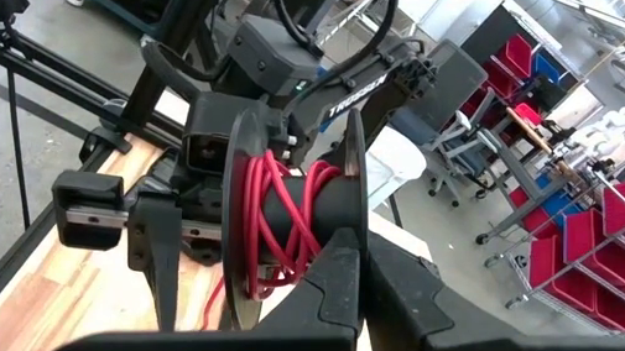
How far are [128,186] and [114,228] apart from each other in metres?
0.36

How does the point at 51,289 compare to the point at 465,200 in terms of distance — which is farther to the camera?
the point at 465,200

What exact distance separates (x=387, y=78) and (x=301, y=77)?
20.2cm

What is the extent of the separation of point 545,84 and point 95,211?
16.972 ft

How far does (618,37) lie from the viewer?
4.77m

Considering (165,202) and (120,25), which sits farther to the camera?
(120,25)

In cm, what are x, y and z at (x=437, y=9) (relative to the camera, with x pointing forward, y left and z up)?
(469.3, -147.8, 196.6)

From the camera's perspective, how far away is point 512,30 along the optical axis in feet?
14.46

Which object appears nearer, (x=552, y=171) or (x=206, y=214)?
(x=206, y=214)

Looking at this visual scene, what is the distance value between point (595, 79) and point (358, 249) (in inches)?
241.53

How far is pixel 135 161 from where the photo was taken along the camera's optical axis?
64.5 cm

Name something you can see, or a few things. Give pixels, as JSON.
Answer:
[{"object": "black reel", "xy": [284, 221]}]

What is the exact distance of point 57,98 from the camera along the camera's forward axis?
1732mm

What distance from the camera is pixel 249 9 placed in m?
3.01

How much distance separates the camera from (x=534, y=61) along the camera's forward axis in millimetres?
4795

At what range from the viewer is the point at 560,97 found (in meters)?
4.46

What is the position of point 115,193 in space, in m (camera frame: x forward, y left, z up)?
(0.247, 0.120, -0.011)

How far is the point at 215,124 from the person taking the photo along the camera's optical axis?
23.5cm
